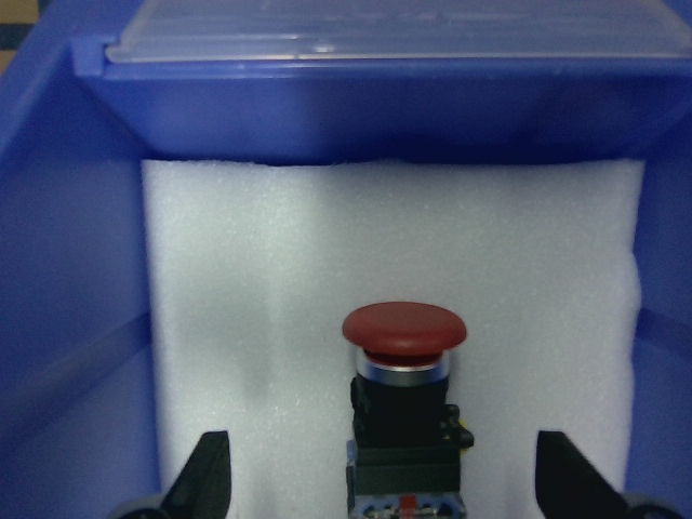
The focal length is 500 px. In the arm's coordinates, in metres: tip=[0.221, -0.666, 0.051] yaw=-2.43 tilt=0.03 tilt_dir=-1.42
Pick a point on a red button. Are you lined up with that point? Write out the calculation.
Red button: at (402, 329)
Spot straight below the gripper: (387, 441)
Error right in the image ≈ 0.004 m
Error up in the image ≈ 0.039 m
Image right, in the arm's axes = (cos(yaw), sin(yaw)) = (cos(-2.43), sin(-2.43)) = (-0.757, -0.653)
Image up, in the arm's axes = (-sin(yaw), cos(yaw)) = (0.653, -0.757)
Move = error right · image right + error up · image up = 0.004 · (-0.757, -0.653) + 0.039 · (0.653, -0.757) = (0.022, -0.032) m
Target = tip + move = (0.221, -0.666) + (0.022, -0.032) = (0.243, -0.698) m
Distance to move = √(0.022² + (-0.032)²) = 0.039 m
Lined up (within 0.02 m)? 0.039 ≥ 0.02, so no
